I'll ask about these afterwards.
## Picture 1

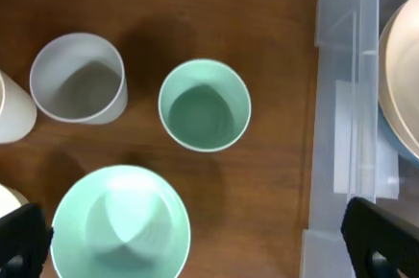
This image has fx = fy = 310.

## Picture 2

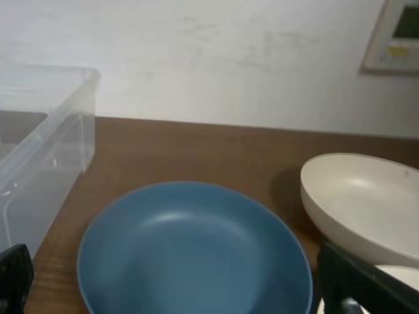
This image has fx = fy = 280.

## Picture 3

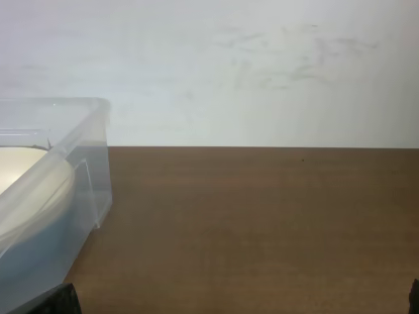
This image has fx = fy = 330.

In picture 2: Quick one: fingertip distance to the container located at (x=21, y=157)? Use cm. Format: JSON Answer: {"value_cm": 17.0}
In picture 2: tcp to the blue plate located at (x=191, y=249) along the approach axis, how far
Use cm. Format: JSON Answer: {"value_cm": 17.1}
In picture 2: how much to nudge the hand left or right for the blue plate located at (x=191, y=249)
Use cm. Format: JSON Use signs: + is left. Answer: {"left_cm": -2.5}
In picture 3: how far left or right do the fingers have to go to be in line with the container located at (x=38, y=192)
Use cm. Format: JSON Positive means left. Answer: {"left_cm": 15.6}
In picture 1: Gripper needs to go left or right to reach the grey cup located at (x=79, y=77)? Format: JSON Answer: {"value": "left"}
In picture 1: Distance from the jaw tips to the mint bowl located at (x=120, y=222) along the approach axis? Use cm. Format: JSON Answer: {"value_cm": 15.8}
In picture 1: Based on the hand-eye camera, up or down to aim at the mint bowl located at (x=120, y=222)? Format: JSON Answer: {"value": "down"}
